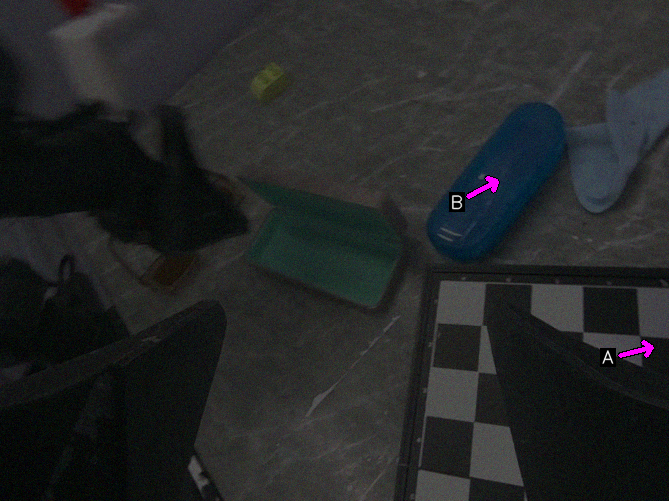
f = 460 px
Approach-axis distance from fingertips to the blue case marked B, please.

0.210 metres along the approach axis.

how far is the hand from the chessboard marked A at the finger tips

Something like 0.254 metres.

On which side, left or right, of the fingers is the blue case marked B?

Should be right.

